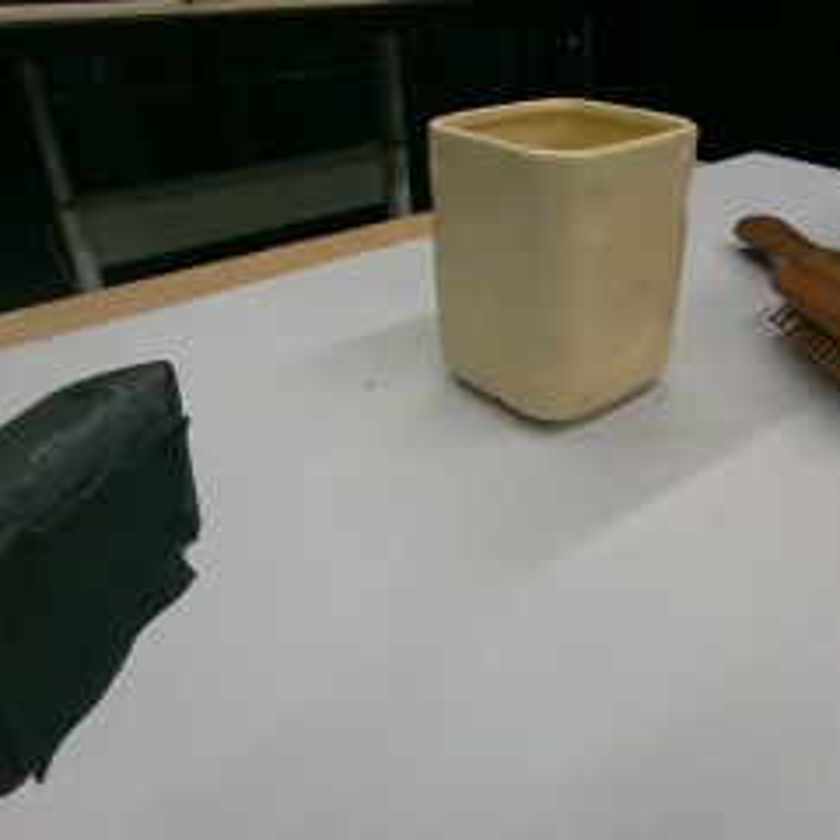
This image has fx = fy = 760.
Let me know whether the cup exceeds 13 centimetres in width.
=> no
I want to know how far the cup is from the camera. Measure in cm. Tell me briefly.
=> The camera sees the cup at a depth of 24.7 centimetres.
